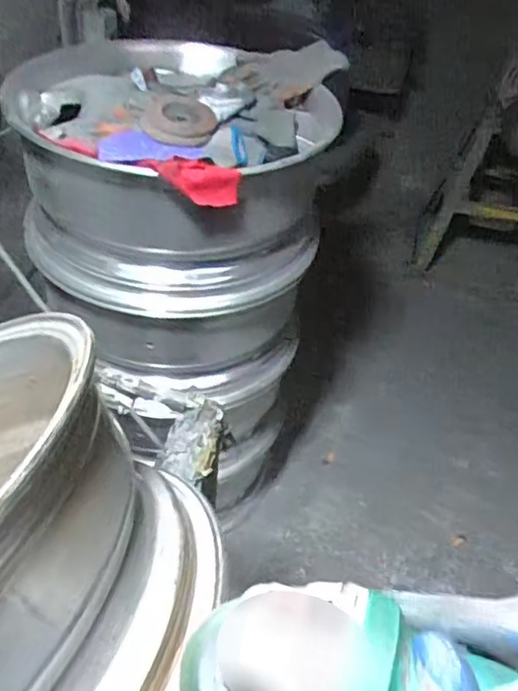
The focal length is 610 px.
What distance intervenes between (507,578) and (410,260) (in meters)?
0.950

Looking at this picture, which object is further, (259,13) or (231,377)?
(259,13)

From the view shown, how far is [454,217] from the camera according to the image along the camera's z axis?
1.757m

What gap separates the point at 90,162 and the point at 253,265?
269 mm

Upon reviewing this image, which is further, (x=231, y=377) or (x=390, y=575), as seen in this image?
(x=390, y=575)

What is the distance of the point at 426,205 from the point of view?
1.807 m

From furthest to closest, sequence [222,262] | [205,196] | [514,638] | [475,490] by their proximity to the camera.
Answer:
[475,490], [222,262], [205,196], [514,638]

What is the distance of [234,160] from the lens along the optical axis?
2.615 feet

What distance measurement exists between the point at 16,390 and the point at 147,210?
0.334m

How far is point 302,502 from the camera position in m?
1.354

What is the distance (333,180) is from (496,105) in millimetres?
467

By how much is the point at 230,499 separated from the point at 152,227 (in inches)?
27.81

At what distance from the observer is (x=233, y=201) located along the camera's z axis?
2.504 feet

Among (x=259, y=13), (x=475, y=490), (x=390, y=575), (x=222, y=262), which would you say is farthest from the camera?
(x=259, y=13)

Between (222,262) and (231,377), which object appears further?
(231,377)

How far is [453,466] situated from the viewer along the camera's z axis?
147.8cm

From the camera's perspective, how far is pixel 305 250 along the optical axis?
962 millimetres

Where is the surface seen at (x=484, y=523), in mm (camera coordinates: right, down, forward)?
(510, 402, 1375)

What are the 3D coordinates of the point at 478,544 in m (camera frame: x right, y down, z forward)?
(0.483, 0.439, 1.336)

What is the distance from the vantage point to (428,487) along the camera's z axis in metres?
1.447

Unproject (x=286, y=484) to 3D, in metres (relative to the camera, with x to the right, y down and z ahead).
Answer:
(0.063, 0.316, 1.378)

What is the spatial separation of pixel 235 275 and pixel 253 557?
66.1 cm

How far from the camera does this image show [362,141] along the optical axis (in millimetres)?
1716
